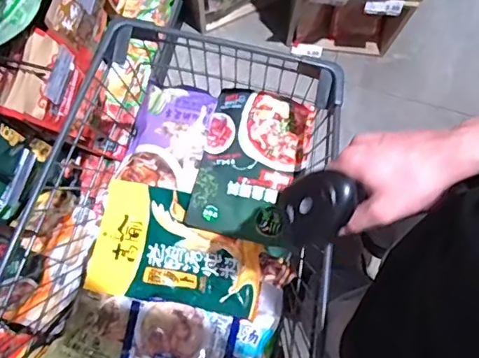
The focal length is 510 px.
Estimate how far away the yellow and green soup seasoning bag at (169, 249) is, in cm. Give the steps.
Endpoints: (94, 245), (262, 279)
Actual span: about 29.2 cm
Apparent span = sqrt((262 - 94)^2 + (279 - 245)^2) = 171 px
Depth = focal length * actual span / apparent span = 510 * 29.2 / 171 = 87.1 cm
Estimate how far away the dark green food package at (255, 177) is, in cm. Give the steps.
Endpoints: (270, 92), (235, 237)
Actual span: about 25.5 cm
Apparent span = sqrt((270 - 235)^2 + (237 - 92)^2) = 149 px
Depth = focal length * actual span / apparent span = 510 * 25.5 / 149 = 87.3 cm
